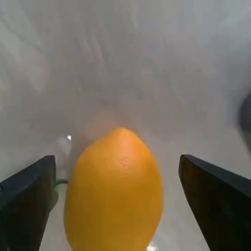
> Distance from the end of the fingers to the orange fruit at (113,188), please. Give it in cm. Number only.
1.6
